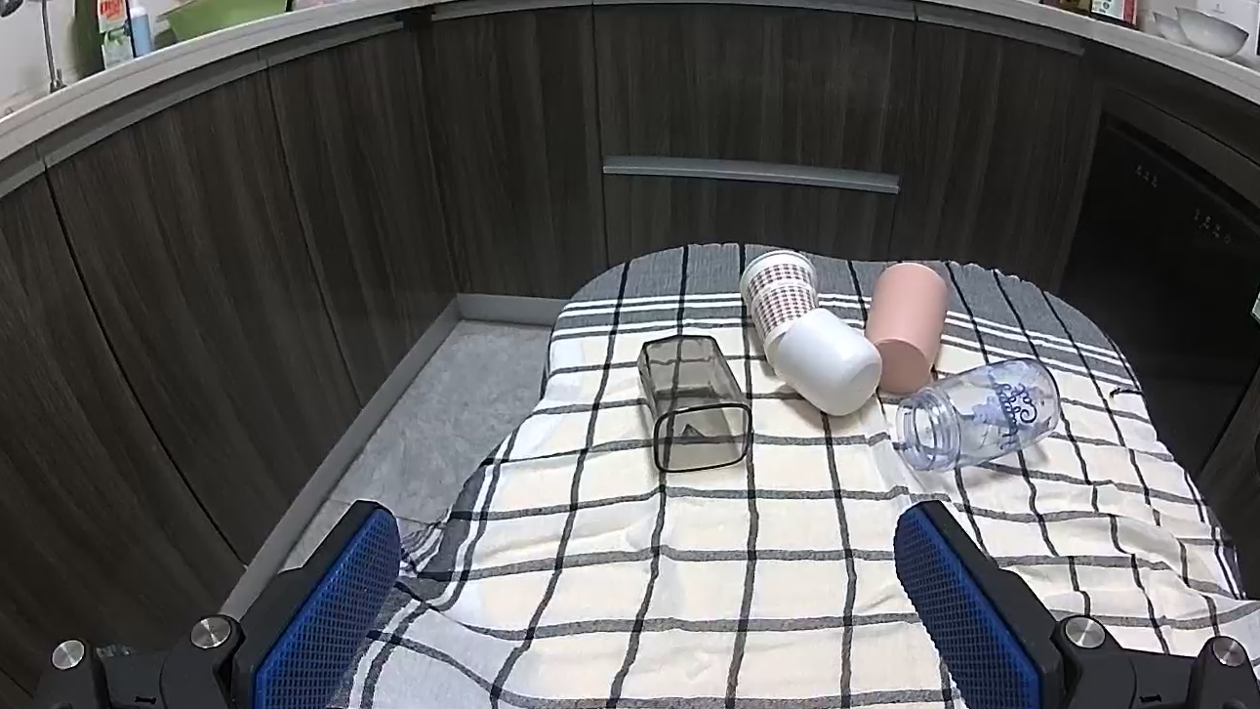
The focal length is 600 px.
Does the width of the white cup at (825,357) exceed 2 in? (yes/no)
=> Yes
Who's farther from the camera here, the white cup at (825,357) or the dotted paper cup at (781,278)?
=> dotted paper cup
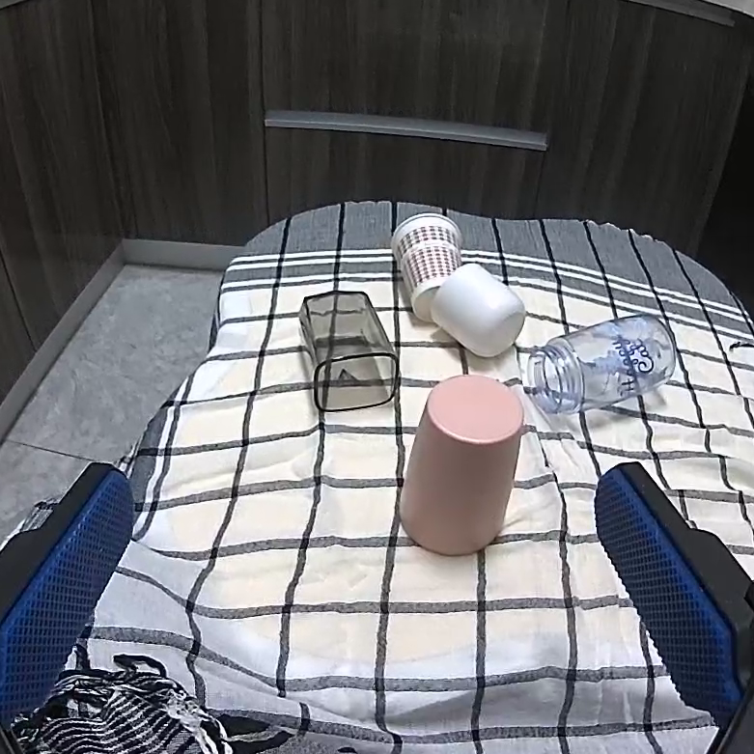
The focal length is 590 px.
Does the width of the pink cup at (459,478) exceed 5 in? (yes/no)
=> No
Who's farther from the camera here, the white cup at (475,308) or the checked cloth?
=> white cup
